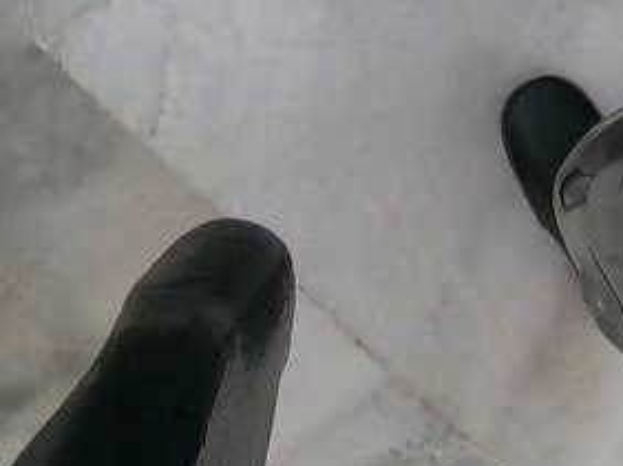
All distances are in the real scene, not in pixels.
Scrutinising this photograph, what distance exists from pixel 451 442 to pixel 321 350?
11.5 cm

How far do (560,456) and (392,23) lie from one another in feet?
1.068

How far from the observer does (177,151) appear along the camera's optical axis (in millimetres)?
615

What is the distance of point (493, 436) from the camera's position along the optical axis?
0.619m

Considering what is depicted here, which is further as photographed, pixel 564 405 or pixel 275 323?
pixel 564 405

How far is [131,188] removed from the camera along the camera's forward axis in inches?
24.61

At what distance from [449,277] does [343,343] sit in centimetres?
8.9

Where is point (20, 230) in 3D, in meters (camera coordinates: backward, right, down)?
(-0.644, -0.202, -0.002)

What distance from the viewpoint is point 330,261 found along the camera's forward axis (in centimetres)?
61.4

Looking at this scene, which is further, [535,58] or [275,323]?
[535,58]

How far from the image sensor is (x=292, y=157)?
1.982 ft

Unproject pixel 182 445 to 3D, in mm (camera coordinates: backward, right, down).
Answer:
(-63, -9, 15)

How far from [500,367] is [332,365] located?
0.119m

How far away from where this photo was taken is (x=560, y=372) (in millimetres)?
602

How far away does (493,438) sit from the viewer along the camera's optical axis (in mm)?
619

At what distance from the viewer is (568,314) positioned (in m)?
0.594

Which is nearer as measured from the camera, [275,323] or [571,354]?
[275,323]
